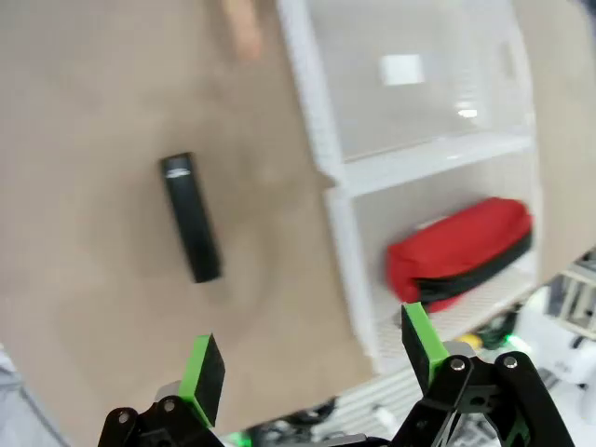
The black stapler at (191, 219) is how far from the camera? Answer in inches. approx. 11.0 in
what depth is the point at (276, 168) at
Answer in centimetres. approx. 33.8 cm
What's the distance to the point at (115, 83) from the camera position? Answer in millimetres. approx. 267 mm
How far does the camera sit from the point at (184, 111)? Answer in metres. approx. 0.297 m
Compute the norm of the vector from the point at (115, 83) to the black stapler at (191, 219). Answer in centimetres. approx. 15.4 cm
